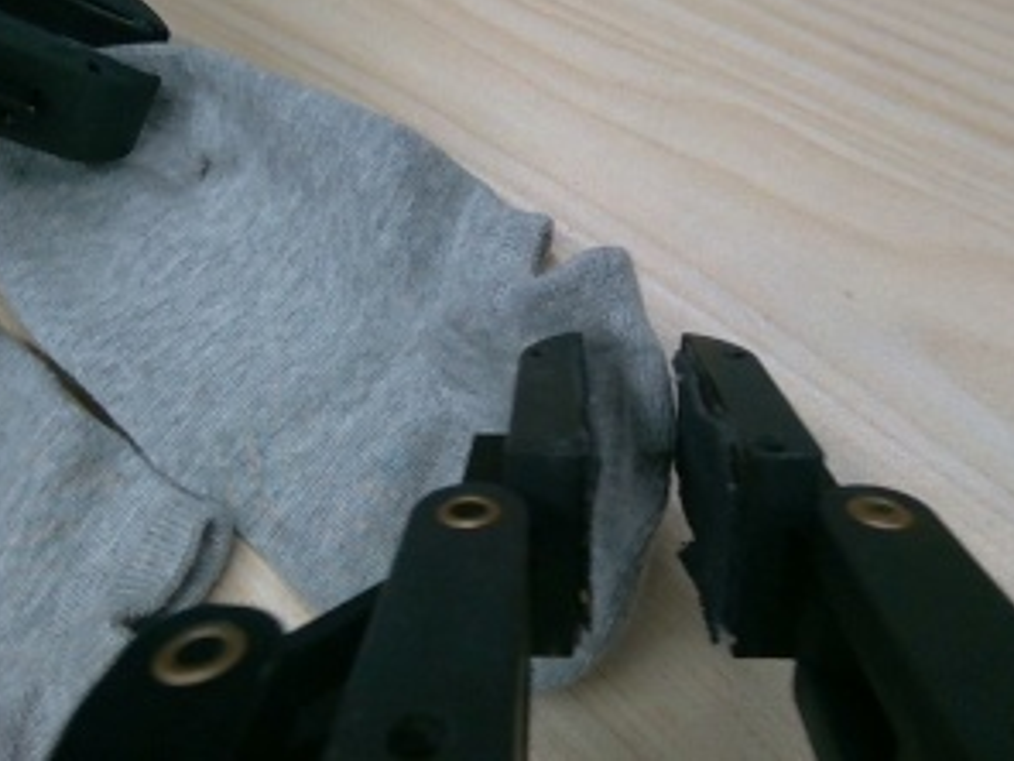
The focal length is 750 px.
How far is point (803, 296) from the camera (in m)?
0.141
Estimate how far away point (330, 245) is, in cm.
14.4
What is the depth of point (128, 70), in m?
0.139
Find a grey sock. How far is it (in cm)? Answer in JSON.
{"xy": [279, 282], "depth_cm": 14.3}
